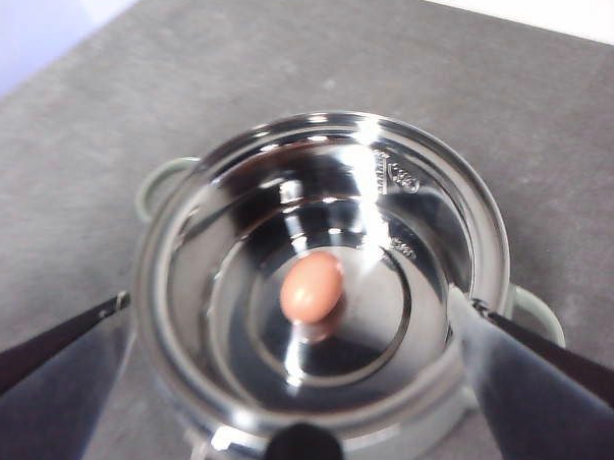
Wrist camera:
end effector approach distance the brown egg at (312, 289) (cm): 17.6
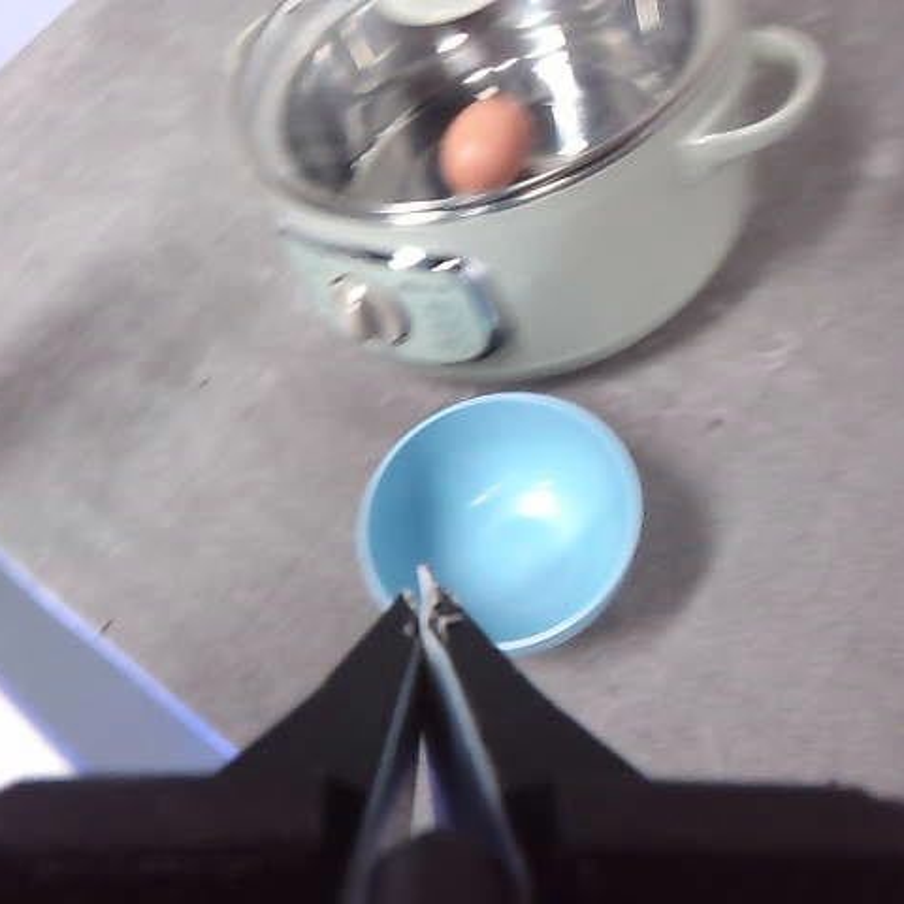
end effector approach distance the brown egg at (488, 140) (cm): 35.0
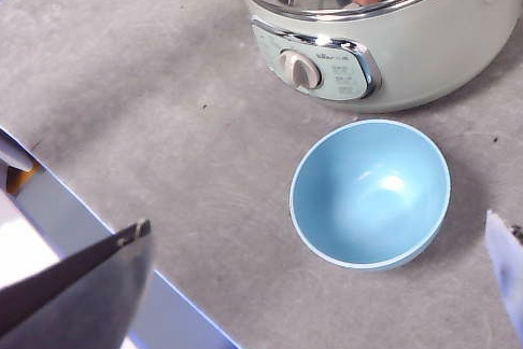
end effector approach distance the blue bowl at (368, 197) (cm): 24.2
